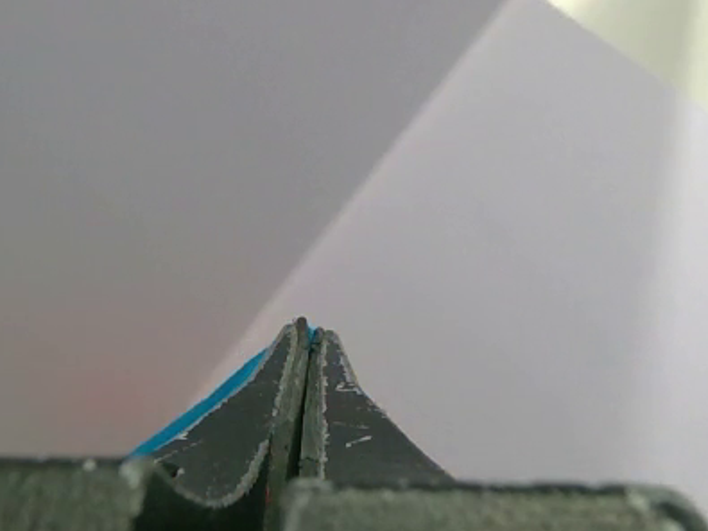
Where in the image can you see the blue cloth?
[201,406]

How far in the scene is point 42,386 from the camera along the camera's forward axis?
31.34 inches

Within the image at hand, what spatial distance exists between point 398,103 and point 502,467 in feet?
1.542

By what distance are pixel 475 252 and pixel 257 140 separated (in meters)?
0.307

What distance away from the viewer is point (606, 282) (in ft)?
2.659

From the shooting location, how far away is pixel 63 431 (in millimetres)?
877

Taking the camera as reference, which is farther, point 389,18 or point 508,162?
point 508,162

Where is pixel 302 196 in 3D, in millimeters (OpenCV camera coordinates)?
(-67, -88, 897)

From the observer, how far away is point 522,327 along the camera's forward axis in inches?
33.30

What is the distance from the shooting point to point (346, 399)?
0.334 feet

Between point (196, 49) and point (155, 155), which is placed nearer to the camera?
point (196, 49)

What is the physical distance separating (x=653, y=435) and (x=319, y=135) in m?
0.505

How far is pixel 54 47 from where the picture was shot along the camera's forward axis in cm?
54.9

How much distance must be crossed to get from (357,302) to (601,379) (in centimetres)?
32.5

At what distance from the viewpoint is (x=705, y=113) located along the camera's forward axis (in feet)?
2.614

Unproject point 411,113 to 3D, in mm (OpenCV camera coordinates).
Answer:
(77, -204, 944)

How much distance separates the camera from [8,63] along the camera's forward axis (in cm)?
53.2

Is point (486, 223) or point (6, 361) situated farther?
point (486, 223)
